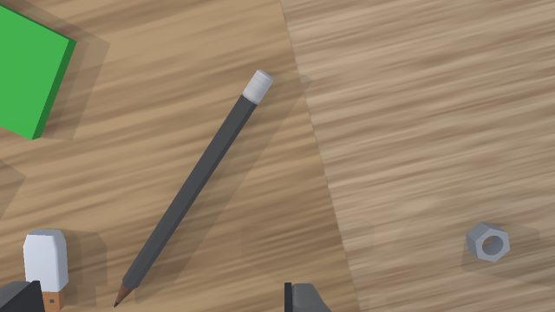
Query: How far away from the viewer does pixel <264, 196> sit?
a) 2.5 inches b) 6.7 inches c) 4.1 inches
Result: b
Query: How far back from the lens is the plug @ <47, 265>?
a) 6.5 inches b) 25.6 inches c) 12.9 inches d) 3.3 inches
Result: a
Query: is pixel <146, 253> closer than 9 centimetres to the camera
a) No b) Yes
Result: a
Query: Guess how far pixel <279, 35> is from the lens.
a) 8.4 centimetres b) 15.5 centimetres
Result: b
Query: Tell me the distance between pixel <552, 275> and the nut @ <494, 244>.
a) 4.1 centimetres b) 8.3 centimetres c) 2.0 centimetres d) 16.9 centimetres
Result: a
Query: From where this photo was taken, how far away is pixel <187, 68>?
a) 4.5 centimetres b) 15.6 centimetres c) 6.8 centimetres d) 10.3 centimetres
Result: b
